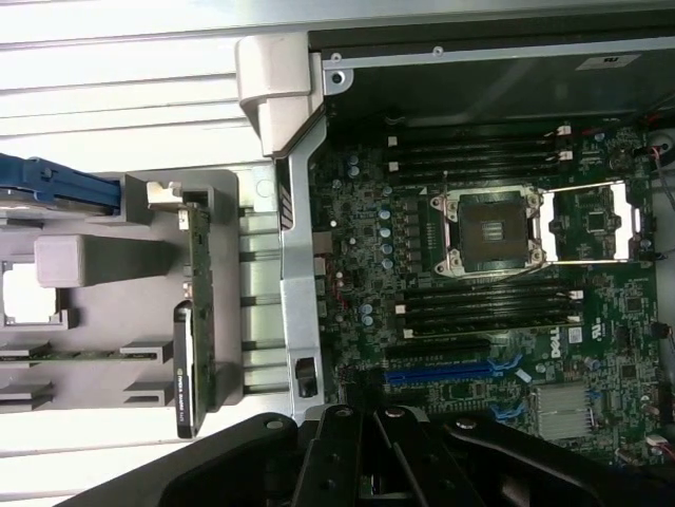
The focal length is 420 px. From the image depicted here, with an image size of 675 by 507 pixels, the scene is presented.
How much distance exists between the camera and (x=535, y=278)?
0.35 metres

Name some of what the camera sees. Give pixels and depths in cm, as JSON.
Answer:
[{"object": "thin dark-and-green strip", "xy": [194, 317], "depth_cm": 27.6}]

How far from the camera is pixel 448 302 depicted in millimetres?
350

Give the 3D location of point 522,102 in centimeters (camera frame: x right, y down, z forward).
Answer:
(13.8, -11.6, 30.6)

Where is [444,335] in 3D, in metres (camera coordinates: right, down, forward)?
(0.091, 0.064, 0.348)

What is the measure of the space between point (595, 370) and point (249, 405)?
30.5 centimetres

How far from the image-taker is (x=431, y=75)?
22.4cm

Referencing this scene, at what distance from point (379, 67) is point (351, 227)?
0.16 meters

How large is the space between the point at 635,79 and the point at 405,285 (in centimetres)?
21.4

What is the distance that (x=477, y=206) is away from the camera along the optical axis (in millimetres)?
349

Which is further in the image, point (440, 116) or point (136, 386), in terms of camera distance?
point (136, 386)

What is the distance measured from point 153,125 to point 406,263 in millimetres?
253

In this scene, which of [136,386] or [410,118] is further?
[136,386]

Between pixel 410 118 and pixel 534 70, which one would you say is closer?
pixel 534 70

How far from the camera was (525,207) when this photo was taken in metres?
0.35

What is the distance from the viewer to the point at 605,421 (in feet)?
1.18

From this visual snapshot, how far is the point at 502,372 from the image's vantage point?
1.126 ft

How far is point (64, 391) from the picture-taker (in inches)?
14.30
